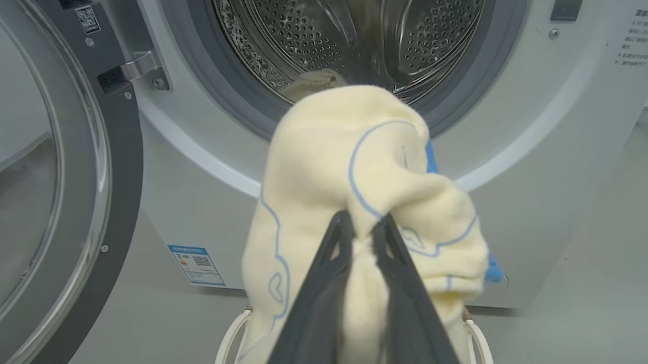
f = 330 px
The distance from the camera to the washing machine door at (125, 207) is 353 mm.
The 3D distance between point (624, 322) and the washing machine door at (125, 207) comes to 741 mm.
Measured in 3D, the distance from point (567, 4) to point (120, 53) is 400 mm.
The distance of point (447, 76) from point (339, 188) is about 287 mm.
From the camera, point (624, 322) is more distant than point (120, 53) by 168 mm.
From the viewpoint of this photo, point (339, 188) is 104 mm away.
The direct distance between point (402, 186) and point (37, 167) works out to 310 mm.
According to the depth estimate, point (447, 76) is 334 mm from the camera.
